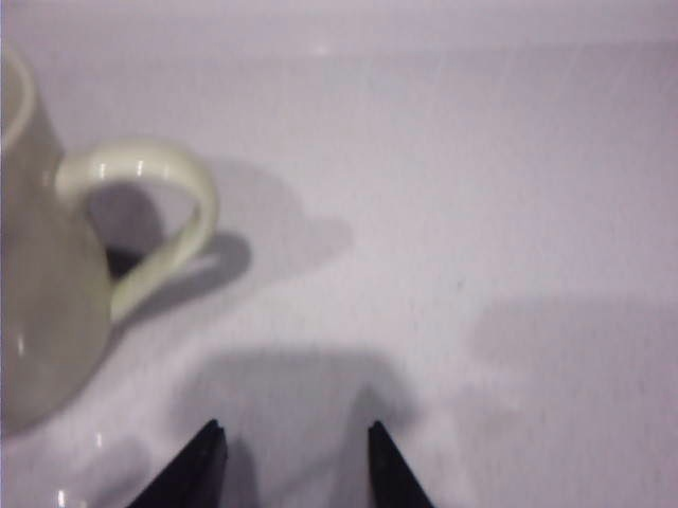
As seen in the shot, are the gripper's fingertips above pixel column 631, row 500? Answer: yep
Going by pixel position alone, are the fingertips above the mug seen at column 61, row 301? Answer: nope
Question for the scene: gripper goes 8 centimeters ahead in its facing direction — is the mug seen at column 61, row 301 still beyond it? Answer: nope
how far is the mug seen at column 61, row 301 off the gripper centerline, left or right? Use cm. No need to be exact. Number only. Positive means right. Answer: -7
